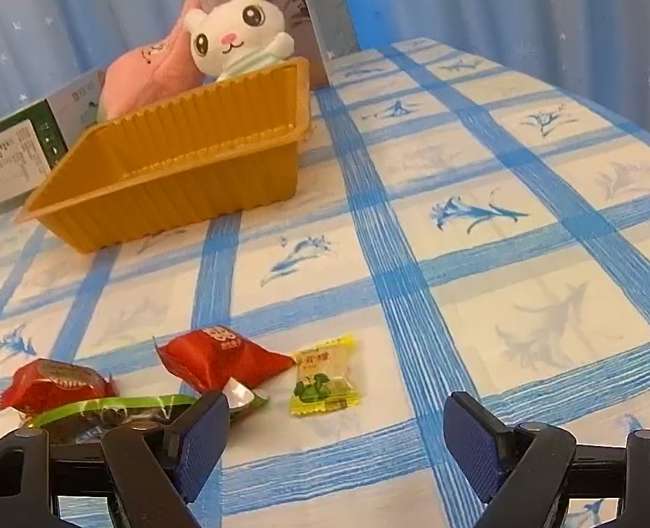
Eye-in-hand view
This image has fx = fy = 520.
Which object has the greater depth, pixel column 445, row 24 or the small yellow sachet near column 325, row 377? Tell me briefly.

pixel column 445, row 24

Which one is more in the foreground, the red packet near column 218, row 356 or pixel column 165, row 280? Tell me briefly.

Looks like the red packet near column 218, row 356.

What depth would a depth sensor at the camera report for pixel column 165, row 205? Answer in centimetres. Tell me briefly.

Around 42.0 cm.

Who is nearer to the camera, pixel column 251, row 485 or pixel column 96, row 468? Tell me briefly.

Pretty sure it's pixel column 96, row 468.

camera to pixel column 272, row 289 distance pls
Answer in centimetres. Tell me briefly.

Approximately 32.7 cm.

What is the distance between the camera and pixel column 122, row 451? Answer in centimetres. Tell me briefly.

Somewhere near 8.2 cm.

